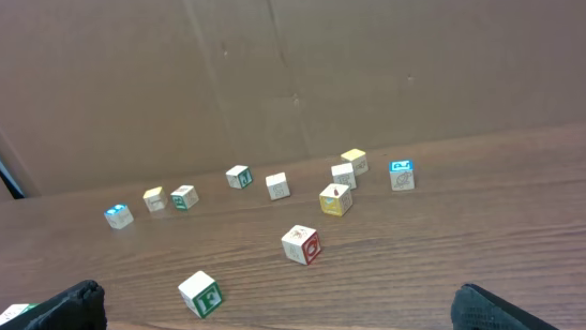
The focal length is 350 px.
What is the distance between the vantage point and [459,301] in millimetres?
93

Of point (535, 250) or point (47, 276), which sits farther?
point (47, 276)

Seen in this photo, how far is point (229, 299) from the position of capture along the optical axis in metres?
0.366

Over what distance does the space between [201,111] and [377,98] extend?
0.324m

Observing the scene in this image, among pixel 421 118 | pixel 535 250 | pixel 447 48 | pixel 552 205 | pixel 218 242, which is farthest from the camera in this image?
pixel 421 118

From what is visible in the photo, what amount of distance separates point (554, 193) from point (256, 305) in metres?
0.350

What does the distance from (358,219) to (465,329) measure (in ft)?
1.159

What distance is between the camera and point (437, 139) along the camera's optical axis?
584 millimetres

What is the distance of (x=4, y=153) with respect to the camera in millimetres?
888

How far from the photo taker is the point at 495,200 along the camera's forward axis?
0.404 meters

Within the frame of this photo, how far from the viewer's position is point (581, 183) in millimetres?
393

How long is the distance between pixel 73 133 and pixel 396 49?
71.2 centimetres

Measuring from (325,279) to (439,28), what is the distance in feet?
1.286

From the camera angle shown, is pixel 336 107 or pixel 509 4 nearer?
pixel 509 4

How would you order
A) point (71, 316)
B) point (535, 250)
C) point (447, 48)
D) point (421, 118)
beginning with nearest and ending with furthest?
point (71, 316), point (535, 250), point (447, 48), point (421, 118)

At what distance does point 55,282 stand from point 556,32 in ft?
2.564

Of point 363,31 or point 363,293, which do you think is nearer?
point 363,293

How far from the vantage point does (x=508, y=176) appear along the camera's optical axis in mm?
441

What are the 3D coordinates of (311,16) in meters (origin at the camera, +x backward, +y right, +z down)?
(-0.537, 0.028, -0.227)

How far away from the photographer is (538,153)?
47.0 centimetres

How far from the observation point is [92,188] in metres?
0.850

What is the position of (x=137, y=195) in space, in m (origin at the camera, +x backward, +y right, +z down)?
(-0.706, -0.320, 0.063)

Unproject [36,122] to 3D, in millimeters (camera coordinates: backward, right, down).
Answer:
(-798, -599, -99)
